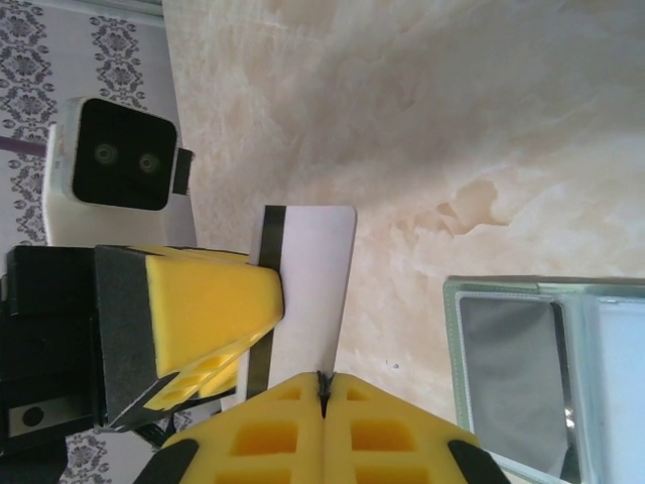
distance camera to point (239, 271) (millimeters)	111
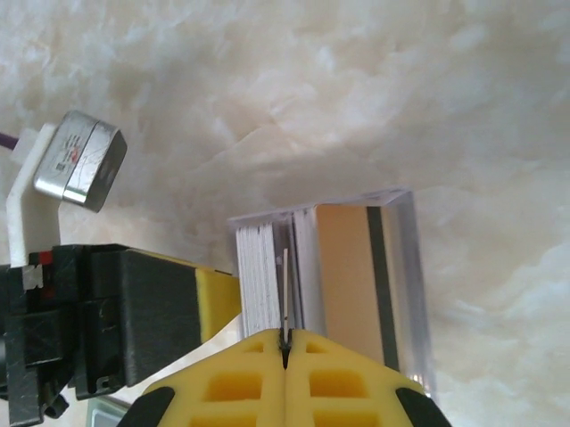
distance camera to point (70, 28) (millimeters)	334
